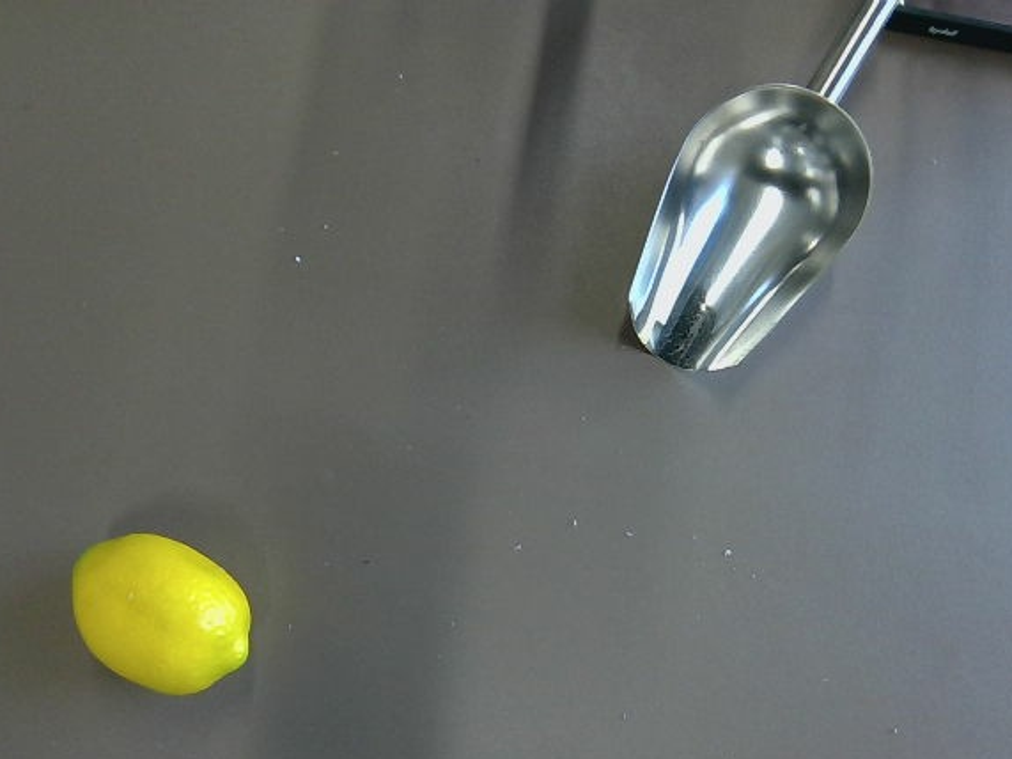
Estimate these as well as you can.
- Jaw opening for the lemon at 162,612 (metres)?
- The estimated width of the lemon at 162,612 is 0.076 m.
- depth from camera for the metal scoop at 764,195
Use metres.
- The scene depth at the metal scoop at 764,195 is 0.410 m.
- how far away is the lemon at 162,612 from the camera in this shot
Use metres.
- From the lens, the lemon at 162,612 is about 0.363 m away.
